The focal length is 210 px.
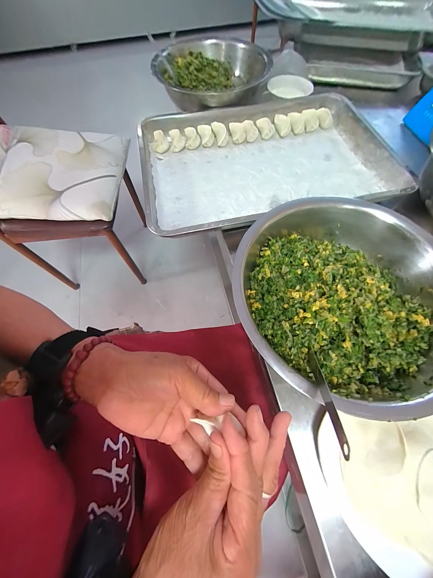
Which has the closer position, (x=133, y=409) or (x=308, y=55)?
(x=133, y=409)

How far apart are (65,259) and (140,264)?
0.347 metres

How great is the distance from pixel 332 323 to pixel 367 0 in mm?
985

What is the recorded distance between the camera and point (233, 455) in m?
0.164

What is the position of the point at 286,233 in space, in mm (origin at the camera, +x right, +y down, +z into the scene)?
(114, -90, 346)

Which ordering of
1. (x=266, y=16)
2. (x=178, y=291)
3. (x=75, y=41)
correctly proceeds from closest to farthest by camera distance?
(x=178, y=291), (x=266, y=16), (x=75, y=41)

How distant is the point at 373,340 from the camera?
0.246 metres

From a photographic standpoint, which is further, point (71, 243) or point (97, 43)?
point (97, 43)

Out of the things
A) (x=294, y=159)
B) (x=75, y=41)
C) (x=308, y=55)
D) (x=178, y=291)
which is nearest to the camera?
(x=294, y=159)

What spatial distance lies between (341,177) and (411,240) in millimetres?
224

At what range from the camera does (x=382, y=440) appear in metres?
0.241

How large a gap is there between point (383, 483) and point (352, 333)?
157mm

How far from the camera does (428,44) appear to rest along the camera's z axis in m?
0.541

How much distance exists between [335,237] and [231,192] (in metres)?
0.221

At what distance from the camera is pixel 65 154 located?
2.161 feet

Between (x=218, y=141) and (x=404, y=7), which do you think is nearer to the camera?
(x=218, y=141)

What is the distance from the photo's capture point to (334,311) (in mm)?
244

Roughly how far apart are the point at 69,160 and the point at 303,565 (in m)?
1.367

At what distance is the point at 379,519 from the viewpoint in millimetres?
222

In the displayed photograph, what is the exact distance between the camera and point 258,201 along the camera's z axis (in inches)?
16.77

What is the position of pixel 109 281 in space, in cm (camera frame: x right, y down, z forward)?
(-52.8, -3.7, 105.3)

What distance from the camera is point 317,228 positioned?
341 mm

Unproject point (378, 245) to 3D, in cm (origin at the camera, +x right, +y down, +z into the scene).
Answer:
(24.5, -6.5, 32.3)
